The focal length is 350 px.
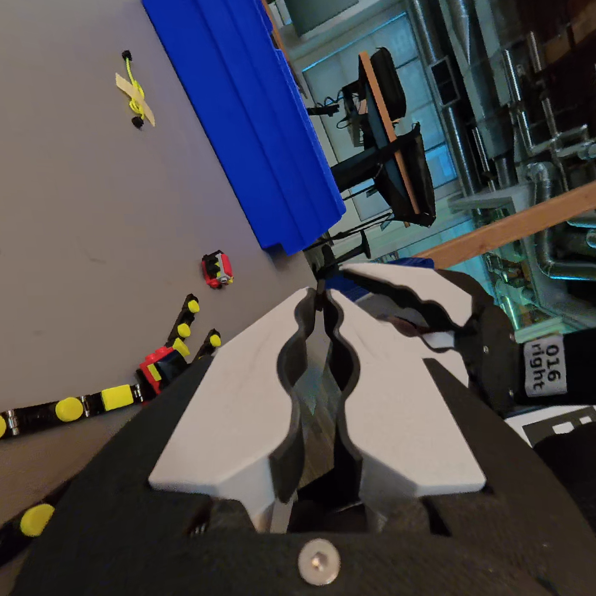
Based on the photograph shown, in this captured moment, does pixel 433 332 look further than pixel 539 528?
Yes

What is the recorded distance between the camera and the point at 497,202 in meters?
4.126

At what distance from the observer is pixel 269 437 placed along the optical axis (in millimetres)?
71

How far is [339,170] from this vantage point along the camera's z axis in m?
1.615

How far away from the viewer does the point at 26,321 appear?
0.132 metres

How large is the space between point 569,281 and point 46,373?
15.195 ft

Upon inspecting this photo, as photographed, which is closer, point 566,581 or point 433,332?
point 566,581

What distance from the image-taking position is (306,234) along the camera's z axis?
40.3 centimetres

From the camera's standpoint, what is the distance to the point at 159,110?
0.314 metres

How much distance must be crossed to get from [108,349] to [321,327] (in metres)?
0.400

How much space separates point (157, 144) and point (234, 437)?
272 millimetres

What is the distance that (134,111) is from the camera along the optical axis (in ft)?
0.888

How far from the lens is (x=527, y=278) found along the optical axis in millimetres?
4264

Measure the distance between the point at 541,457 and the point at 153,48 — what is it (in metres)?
0.509

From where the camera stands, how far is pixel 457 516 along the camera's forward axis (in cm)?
5.5

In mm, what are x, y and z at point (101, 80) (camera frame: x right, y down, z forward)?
(-124, -138, 248)

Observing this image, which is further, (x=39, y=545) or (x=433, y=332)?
(x=433, y=332)

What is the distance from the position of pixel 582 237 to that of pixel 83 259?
12.434 feet

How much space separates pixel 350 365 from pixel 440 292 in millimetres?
128

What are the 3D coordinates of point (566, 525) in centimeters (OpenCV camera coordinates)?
(4.5, 3.8, 5.2)

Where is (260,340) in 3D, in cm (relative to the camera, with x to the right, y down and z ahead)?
(-1.0, 1.3, 10.1)
